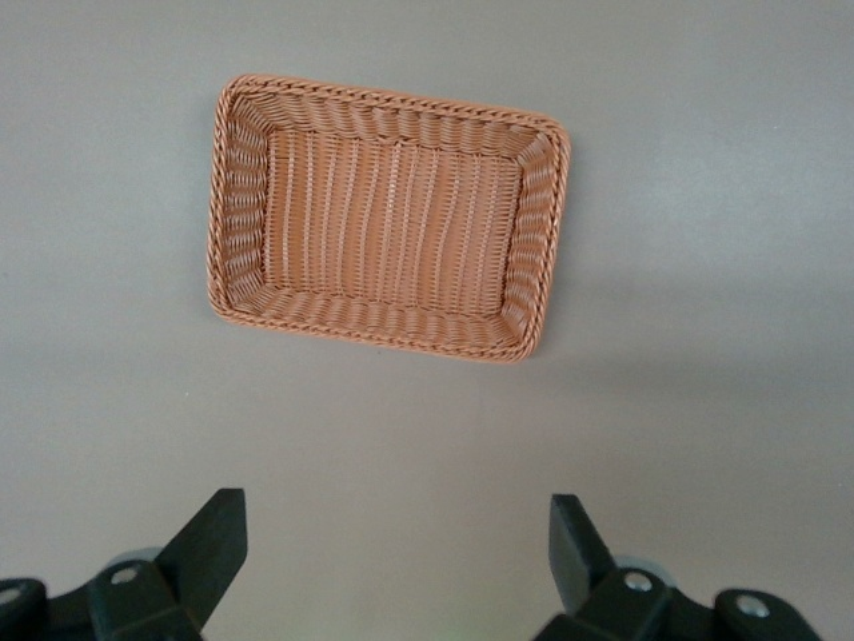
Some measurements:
In which lateral direction, left or right, does the brown basket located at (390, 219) sit relative to the gripper? Answer in a sentence.
The brown basket lies to the gripper's left.
Would the brown basket remain out ahead of the end effector after it moves 30cm forward?
Yes.
Based on the hand-eye camera, up or down to aim at the brown basket? Answer in a sentence.
Aiming the end effector at the brown basket requires, in the camera image, a move up.
